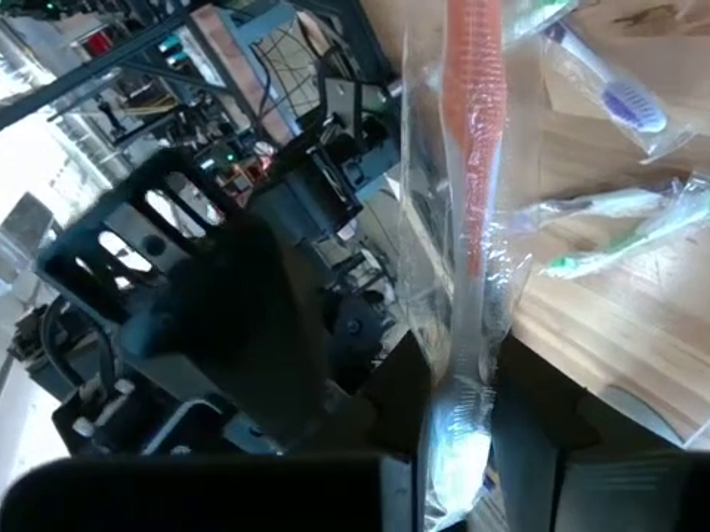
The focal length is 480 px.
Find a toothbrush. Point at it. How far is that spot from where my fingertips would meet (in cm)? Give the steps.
Where the fingertips would meet: pixel (466, 355), depth ≈ 11.0 cm
Toothbrush: pixel (630, 104), depth ≈ 23.0 cm
Ahead = object depth − fingertip depth = 23.0 − 11.0 = 12.0 cm
Right of the fingertips ≈ 9.1 cm
Down from the fingertips ≈ -10.0 cm
Straight-line distance = √(ahead² + right² + down²) = √(12.0² + 9.1² + (-10.0)²) = 18.1 cm
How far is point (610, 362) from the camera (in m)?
0.46
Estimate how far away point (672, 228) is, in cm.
26.3
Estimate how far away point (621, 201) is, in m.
0.28
